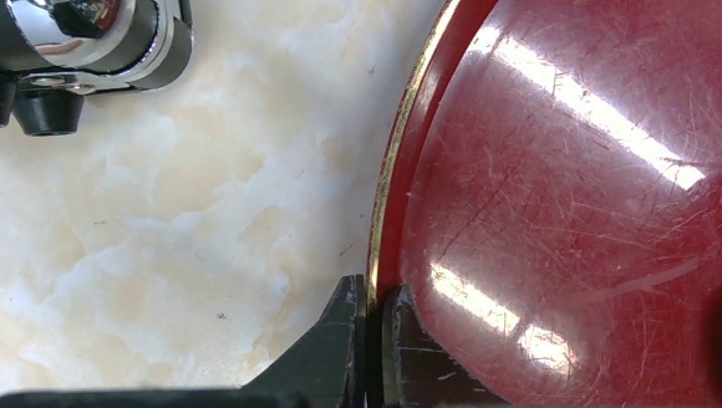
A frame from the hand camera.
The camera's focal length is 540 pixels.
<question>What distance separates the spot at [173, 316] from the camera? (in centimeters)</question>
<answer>Close to 15.6 centimeters.</answer>
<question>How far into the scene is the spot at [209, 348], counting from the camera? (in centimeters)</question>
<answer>Estimated at 15.7 centimeters.</answer>
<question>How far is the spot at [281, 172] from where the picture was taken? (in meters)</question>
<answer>0.153 meters.</answer>
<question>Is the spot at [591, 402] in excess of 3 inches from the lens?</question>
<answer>yes</answer>
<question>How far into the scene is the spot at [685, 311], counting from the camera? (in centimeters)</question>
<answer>That's 15.4 centimeters.</answer>
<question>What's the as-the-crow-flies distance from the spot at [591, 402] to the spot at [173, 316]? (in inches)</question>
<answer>Just about 5.0 inches.</answer>
